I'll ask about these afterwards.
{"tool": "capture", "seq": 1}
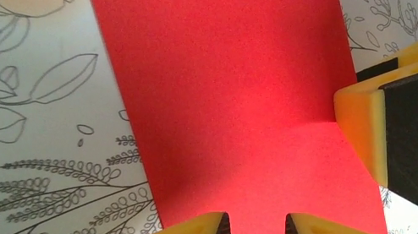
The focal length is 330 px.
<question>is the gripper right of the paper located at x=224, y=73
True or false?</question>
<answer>true</answer>
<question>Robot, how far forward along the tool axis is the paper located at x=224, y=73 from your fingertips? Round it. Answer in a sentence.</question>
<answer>Depth-wise, along the approach, the paper located at x=224, y=73 lies in front of the fingers by 0.04 metres.</answer>
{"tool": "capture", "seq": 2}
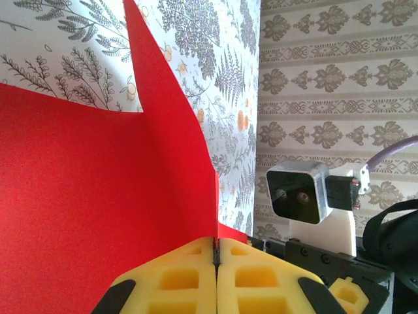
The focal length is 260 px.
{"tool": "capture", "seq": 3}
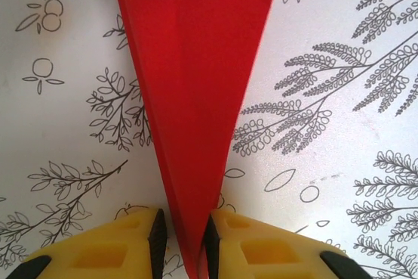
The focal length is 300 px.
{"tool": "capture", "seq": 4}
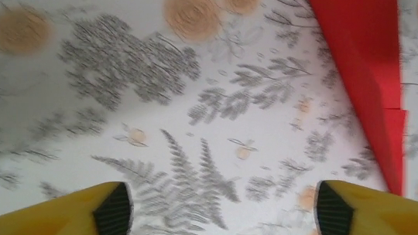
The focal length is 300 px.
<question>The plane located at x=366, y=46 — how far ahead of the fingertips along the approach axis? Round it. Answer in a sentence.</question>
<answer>Measured along the approach axis, the fingertips are short of the plane located at x=366, y=46 by 0.18 metres.</answer>
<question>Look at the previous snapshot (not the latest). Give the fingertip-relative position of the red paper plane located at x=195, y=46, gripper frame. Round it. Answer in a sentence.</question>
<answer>My fingers reach the red paper plane located at x=195, y=46 once I move 0.00 metres right, 0.05 metres up and 0.01 metres forward.</answer>
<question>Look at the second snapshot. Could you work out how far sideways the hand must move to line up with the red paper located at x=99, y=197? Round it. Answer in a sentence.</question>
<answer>To line the gripper up with the red paper located at x=99, y=197, it needs to move 0.08 metres left.</answer>
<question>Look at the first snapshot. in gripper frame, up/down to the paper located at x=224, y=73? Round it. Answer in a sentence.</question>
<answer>In the eye-in-hand camera, the up/down gap between the gripper's aim and the paper located at x=224, y=73 is 0.03 metres up.</answer>
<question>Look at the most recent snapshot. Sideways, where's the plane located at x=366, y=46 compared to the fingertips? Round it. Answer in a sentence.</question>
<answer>The arm's lateral step to align the jaws with the plane located at x=366, y=46 is 0.12 metres right.</answer>
